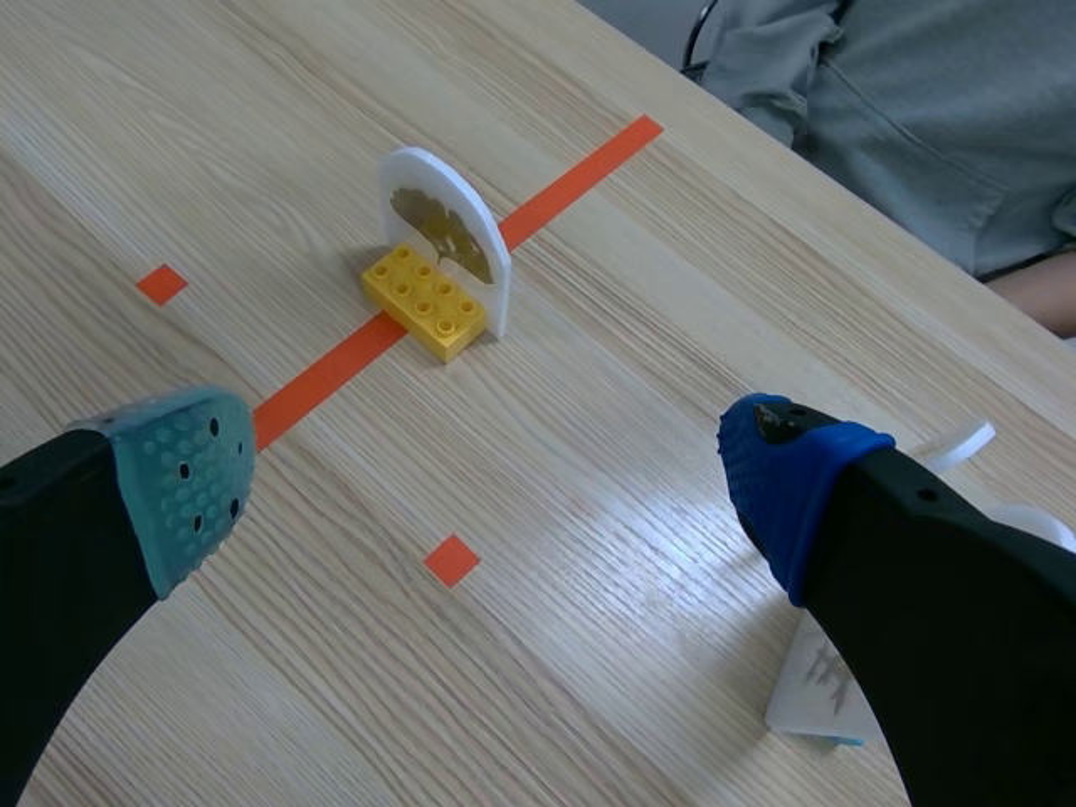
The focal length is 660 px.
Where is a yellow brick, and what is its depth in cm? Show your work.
Position in the image: (421, 298)
Edge pixels: (380, 262), (470, 340)
Size in the image = sqrt((470 - 380)^2 + (340 - 262)^2) = 119 px
True size: about 6.6 cm
Distance = focal length * true size / size in the image = 660 * 6.6 / 119 = 36.6 cm
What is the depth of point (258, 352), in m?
0.349
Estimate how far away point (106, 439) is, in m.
0.086
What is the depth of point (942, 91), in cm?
60.8
